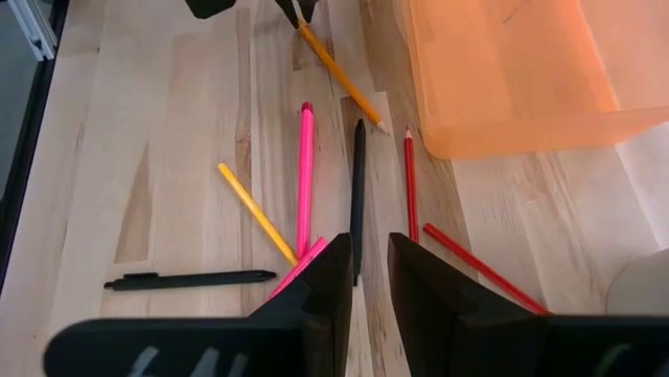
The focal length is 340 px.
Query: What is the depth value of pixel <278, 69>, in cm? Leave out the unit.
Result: 35.0
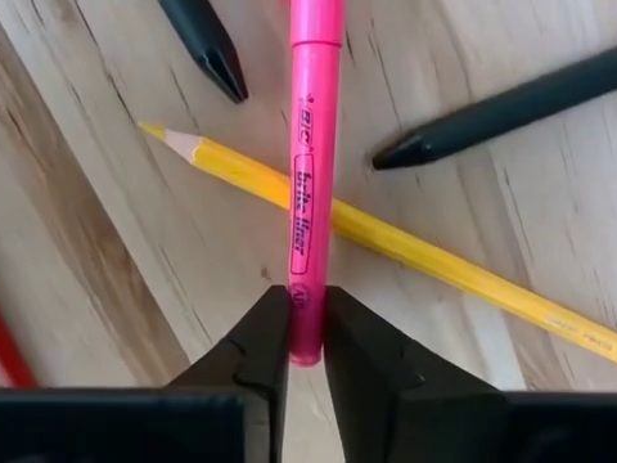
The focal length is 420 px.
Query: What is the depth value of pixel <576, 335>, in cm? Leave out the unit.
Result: 12.7
